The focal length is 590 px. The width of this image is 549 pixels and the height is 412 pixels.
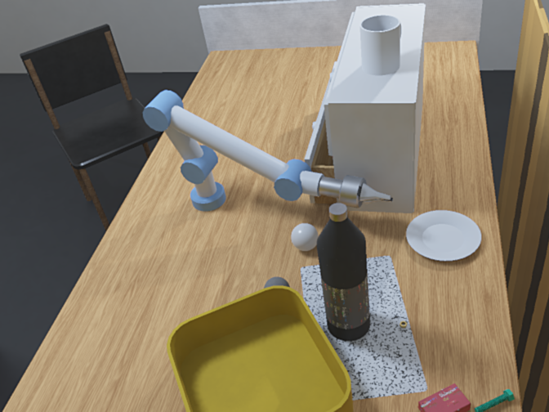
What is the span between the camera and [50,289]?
2.705m

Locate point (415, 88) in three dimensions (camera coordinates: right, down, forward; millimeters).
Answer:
(303, -252, 1273)

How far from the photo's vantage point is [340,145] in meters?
1.343

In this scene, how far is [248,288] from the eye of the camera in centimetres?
131.6

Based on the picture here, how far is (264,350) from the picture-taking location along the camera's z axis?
3.878 ft

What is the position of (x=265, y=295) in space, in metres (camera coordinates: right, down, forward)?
(-0.017, 0.181, 1.199)

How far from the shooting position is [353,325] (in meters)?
1.142

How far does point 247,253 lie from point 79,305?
399 millimetres

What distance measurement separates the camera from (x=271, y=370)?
3.752 ft

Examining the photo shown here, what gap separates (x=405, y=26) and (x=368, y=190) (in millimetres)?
485

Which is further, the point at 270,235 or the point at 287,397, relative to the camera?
the point at 270,235

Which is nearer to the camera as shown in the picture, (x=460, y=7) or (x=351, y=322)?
(x=351, y=322)

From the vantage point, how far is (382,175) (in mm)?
1371

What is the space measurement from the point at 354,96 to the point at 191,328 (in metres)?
0.596

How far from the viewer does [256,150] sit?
139.2 centimetres

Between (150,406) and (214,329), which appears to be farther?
(214,329)

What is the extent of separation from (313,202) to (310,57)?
0.810 meters
